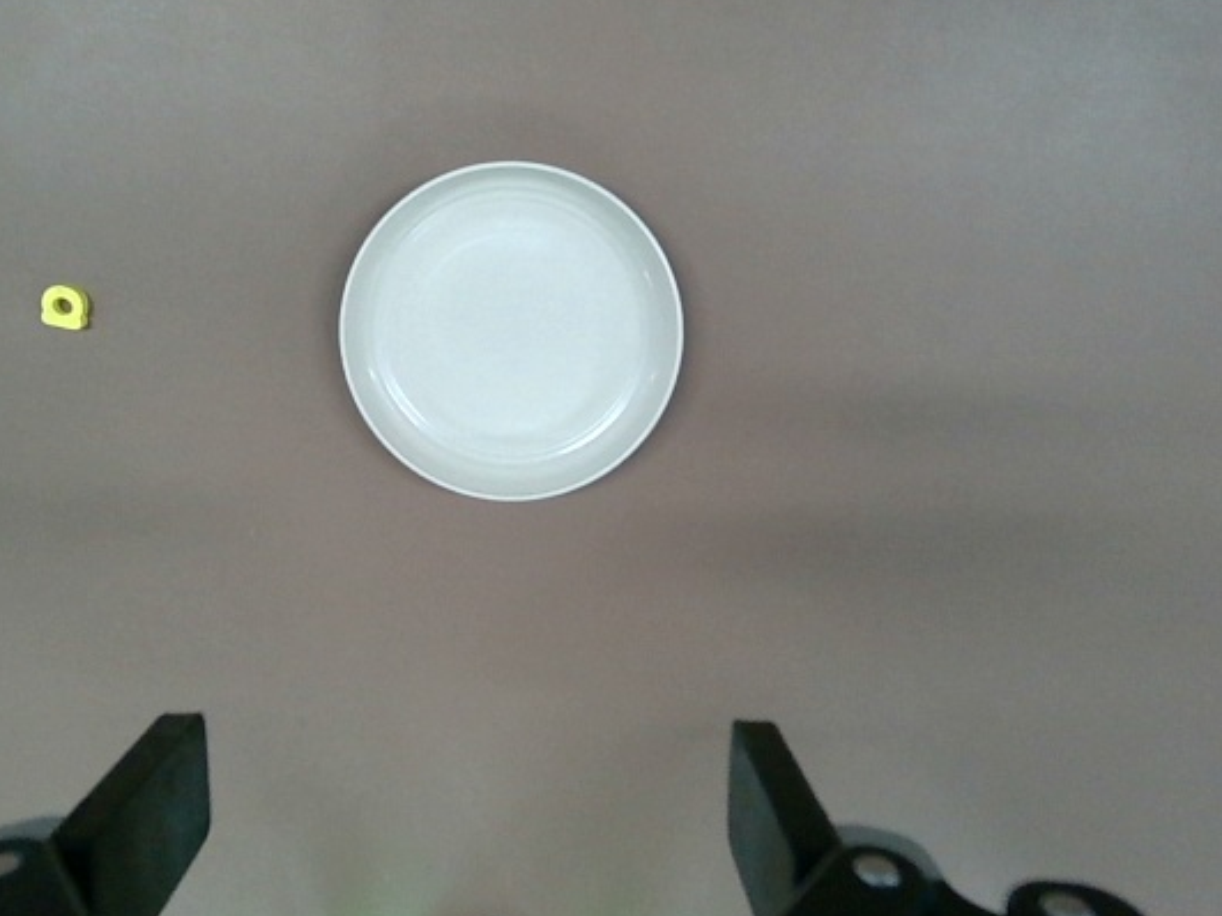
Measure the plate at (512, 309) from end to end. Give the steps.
Actual size ≈ 19.8 cm
Edge pixels: (341, 331), (682, 331)
Size in the image = 682 − 341 = 341 px
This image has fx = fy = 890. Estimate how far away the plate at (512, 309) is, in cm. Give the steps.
Distance = focal length × actual size / size in the image = 890 × 19.8 / 341 = 51.7 cm
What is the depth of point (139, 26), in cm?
49.4
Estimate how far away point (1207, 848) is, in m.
0.628
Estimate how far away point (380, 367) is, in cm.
53.5
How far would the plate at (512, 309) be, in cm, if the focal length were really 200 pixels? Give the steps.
Distance = focal length × actual size / size in the image = 200 × 19.8 / 341 = 11.6 cm
